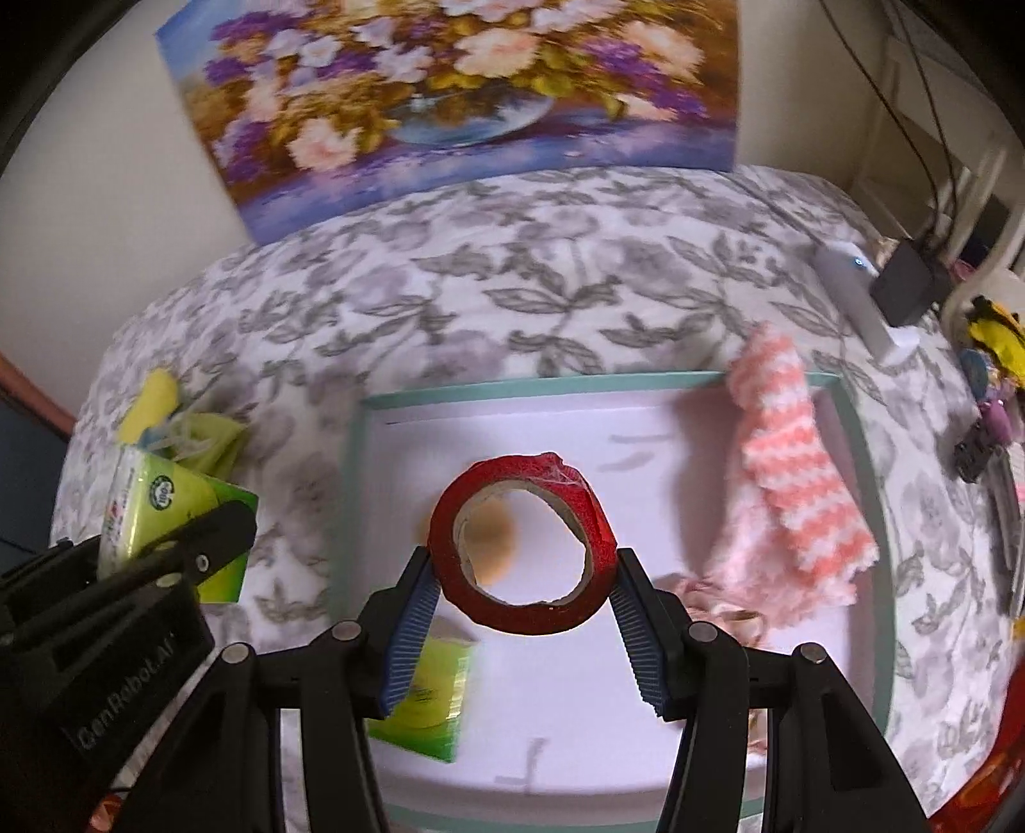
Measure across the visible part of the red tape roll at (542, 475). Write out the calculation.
Actual size: about 5.3 cm
Opposite edges: (500, 457), (544, 634)
Apparent size = sqrt((544 - 500)^2 + (634 - 457)^2) = 182 px
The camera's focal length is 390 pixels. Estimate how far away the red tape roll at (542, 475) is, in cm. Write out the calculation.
Distance from the camera = focal length * actual size / apparent size = 390 * 5.3 / 182 = 11.4 cm
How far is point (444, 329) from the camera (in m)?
0.263
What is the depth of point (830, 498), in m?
0.146
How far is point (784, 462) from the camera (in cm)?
15.9
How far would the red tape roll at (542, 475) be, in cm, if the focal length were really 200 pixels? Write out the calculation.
Distance from the camera = focal length * actual size / apparent size = 200 * 5.3 / 182 = 5.8 cm
